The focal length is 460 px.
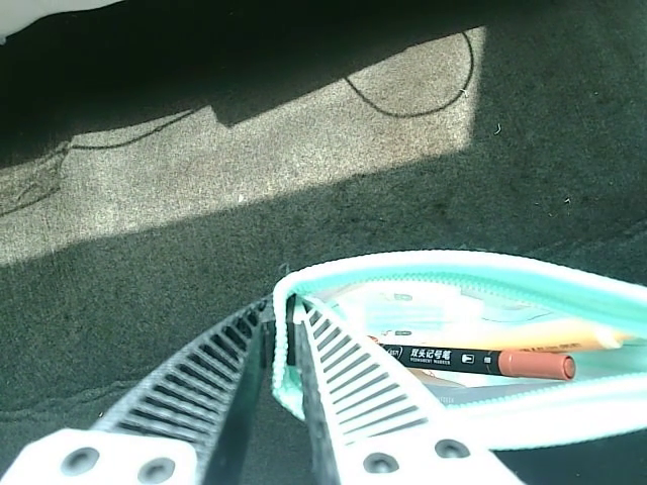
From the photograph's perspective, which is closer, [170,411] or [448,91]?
[170,411]

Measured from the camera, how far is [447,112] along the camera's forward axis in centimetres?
26.6

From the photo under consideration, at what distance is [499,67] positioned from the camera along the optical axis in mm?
259

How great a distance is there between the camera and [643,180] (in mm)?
265

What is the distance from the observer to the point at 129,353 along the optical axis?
274 mm

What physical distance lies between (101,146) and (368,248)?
0.553ft

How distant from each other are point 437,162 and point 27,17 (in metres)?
0.250

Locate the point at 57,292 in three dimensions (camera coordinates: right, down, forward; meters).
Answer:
(-0.151, 0.034, 0.273)

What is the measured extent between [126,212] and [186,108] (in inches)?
2.79

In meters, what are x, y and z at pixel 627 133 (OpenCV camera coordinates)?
(0.178, -0.058, 0.261)

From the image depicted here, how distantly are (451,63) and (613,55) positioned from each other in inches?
3.51

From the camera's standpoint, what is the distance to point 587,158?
0.865 feet

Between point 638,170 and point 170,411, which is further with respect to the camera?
point 638,170

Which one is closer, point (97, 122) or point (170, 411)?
point (170, 411)

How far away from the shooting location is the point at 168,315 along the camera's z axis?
27.3 cm

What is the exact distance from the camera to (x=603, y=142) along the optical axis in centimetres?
26.2

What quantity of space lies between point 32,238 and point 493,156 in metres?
0.275

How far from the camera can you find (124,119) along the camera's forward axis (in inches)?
10.77

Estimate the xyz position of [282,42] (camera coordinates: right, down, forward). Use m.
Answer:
(-0.018, -0.112, 0.268)

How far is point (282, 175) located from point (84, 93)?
128mm

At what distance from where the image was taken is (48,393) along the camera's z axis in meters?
0.277
